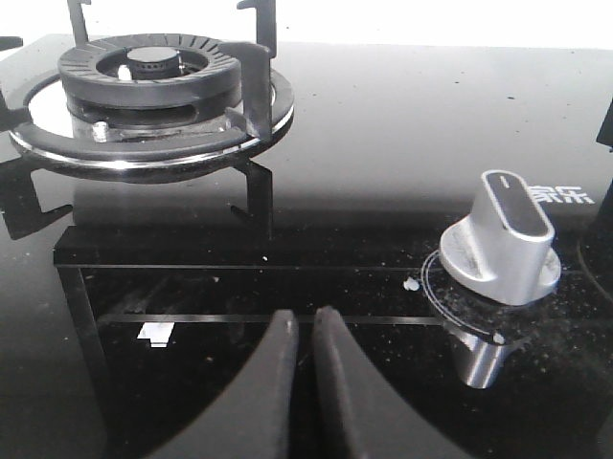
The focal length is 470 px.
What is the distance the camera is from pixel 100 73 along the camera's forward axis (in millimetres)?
292

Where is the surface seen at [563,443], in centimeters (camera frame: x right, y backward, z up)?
(7.2, -13.4, -6.6)

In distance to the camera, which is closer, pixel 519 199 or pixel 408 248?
pixel 519 199

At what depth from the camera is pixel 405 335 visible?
0.541 feet

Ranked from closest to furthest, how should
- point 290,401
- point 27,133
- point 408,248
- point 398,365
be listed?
point 290,401
point 398,365
point 408,248
point 27,133

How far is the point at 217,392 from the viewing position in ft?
0.47

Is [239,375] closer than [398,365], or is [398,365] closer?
[239,375]

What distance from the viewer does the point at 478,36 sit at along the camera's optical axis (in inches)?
21.84

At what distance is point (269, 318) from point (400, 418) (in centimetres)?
11.1

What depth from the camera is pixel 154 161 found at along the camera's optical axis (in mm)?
253

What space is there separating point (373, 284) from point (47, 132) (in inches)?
7.96

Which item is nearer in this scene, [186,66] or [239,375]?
[239,375]

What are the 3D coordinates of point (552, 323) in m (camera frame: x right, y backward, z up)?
(0.088, -0.171, -0.041)

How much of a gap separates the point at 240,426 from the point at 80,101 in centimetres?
27.3

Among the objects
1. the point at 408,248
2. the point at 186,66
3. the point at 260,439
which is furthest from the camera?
the point at 186,66

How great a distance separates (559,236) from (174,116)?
21.6 cm

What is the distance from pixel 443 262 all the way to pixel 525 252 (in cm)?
3.8

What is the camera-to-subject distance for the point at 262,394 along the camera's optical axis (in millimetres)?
71

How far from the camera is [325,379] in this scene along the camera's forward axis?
0.08 metres

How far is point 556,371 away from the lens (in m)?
0.15

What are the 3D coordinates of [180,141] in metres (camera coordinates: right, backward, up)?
(-0.070, -0.261, 0.038)

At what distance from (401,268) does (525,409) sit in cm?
6.8

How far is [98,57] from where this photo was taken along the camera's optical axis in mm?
316
